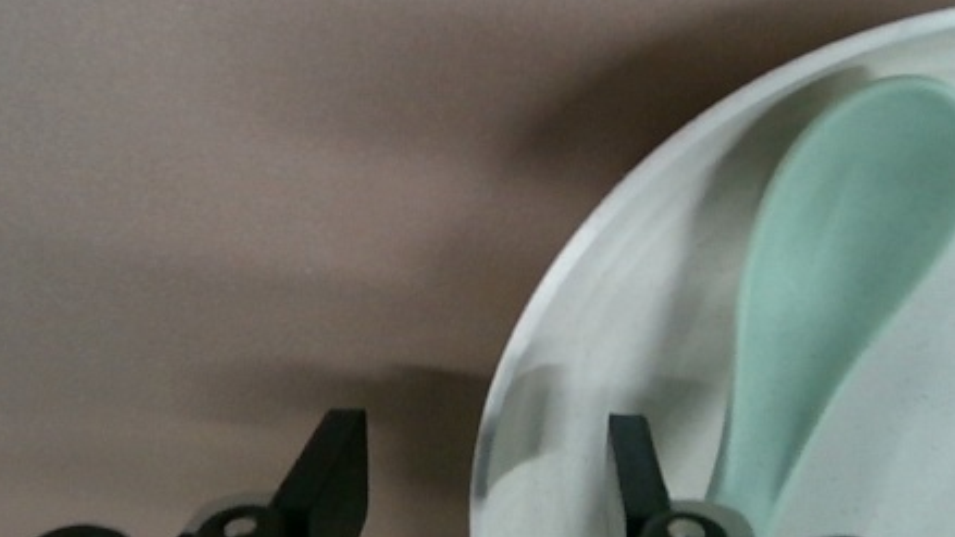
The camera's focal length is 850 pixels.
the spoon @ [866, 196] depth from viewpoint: 15.3cm.
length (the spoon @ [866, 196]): 7.5cm.
